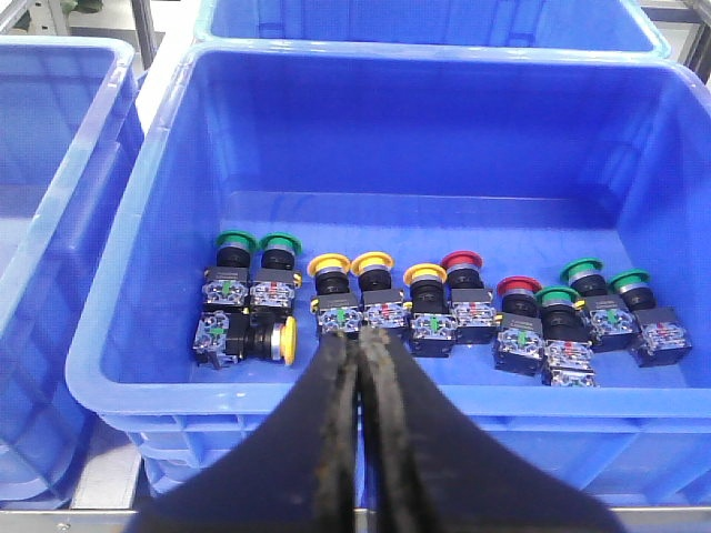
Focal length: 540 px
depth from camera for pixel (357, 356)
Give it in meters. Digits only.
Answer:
0.111
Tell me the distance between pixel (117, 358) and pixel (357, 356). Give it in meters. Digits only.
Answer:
0.215
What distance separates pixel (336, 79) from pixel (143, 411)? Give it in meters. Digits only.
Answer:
0.322
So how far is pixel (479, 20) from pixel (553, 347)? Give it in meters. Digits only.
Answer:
0.509
